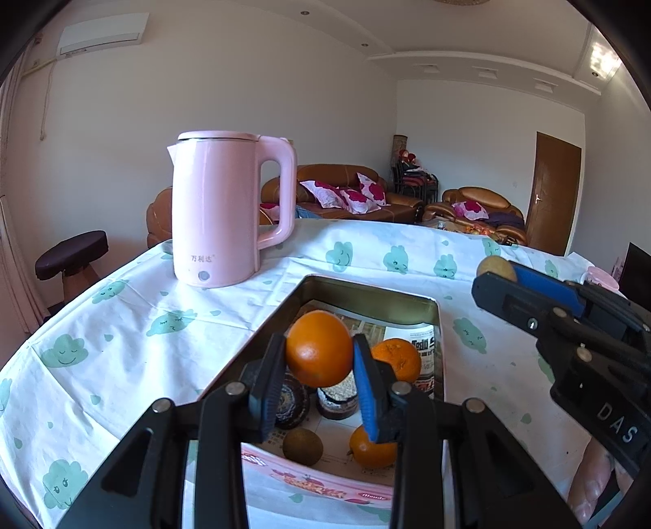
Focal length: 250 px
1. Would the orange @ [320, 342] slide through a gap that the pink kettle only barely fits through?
yes
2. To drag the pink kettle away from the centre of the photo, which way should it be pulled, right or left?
left
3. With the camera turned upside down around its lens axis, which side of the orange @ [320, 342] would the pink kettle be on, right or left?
right
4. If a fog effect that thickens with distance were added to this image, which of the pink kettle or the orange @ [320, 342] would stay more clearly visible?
the orange
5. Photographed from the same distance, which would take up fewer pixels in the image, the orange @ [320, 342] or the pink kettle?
the orange
